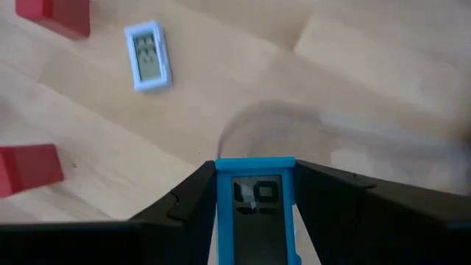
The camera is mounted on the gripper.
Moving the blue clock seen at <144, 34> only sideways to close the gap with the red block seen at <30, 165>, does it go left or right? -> Left
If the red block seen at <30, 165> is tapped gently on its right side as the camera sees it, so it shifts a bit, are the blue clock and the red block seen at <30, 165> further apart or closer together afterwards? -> Further apart
